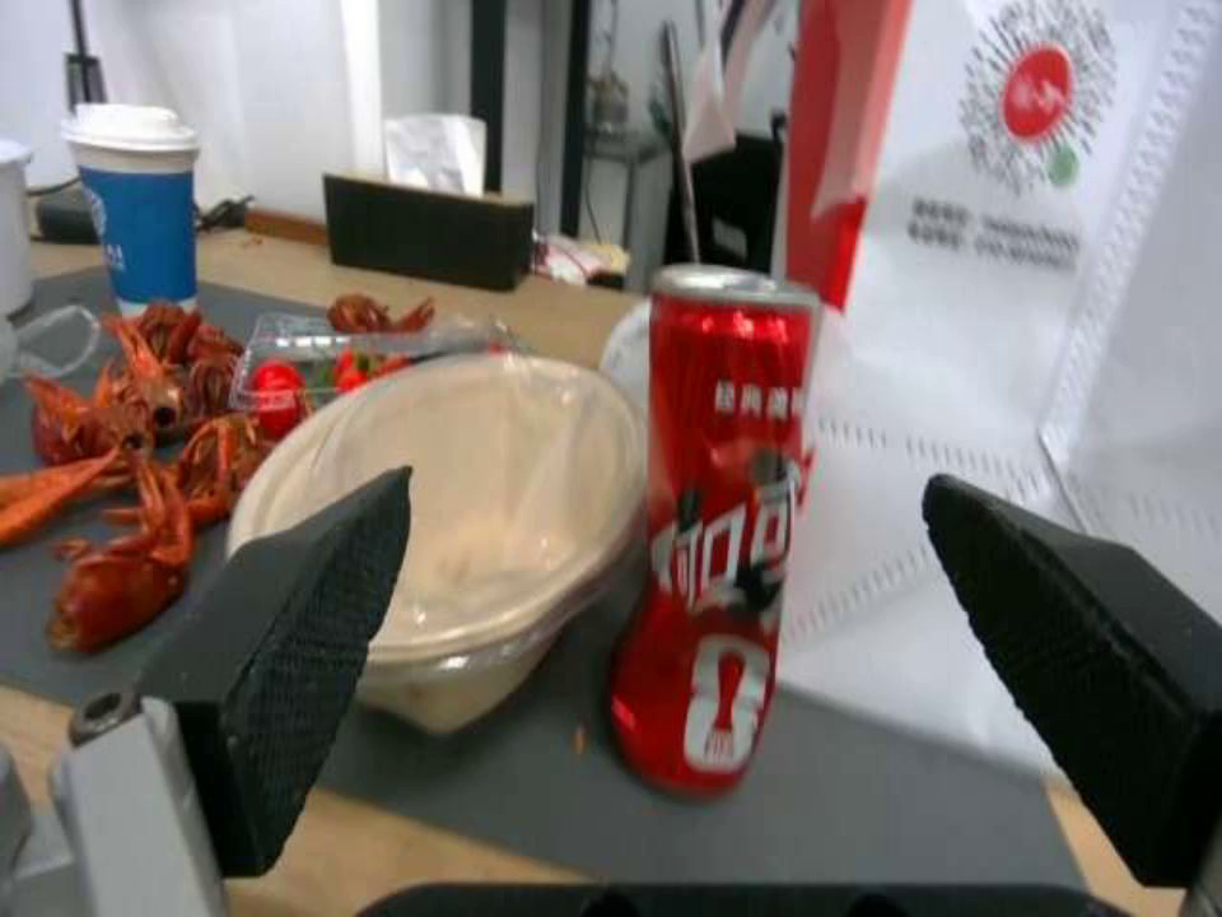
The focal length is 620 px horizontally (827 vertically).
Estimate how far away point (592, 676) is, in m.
0.271
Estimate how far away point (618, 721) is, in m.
0.233
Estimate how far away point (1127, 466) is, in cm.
21.8
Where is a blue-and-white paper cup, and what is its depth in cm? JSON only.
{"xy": [133, 204], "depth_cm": 47.6}
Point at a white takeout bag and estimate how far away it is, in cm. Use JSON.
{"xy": [1020, 292], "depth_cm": 21.3}
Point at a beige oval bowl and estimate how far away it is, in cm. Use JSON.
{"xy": [470, 498], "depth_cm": 29.3}
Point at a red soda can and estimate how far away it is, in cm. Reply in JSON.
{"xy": [717, 529], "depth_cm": 19.4}
